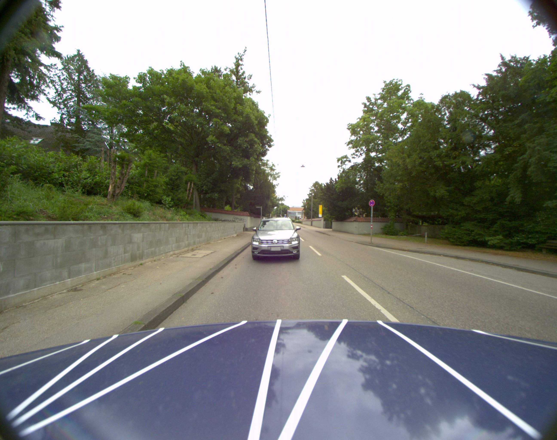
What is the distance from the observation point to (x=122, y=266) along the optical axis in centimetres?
488

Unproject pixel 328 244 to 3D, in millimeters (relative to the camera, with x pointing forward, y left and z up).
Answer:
(12852, -3196, -1487)

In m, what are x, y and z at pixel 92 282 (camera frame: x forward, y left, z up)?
(4.08, 3.91, -1.25)

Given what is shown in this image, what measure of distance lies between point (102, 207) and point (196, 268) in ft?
15.5

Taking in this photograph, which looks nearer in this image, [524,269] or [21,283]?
[21,283]

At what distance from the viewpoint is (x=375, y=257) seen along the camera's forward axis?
28.6 feet

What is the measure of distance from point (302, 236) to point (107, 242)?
1623 centimetres

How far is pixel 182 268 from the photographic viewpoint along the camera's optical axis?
19.6 feet

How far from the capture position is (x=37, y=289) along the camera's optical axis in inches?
124

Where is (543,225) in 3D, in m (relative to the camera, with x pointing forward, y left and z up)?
(9.61, -12.98, -0.16)

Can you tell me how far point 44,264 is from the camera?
325 cm

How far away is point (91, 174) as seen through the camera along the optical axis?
8059mm

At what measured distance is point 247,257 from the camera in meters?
8.71

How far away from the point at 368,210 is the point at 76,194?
1097 inches

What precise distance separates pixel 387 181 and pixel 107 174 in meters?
16.8

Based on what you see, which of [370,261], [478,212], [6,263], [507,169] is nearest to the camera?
[6,263]

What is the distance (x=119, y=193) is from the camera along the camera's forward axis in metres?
7.78

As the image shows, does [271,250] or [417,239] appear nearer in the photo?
[271,250]

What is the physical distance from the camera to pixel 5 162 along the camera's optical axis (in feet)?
17.4

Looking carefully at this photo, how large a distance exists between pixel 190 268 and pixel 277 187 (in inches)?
1228

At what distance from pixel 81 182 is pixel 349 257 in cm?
1100

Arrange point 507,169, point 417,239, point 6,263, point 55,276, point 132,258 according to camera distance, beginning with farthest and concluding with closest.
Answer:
point 417,239
point 507,169
point 132,258
point 55,276
point 6,263
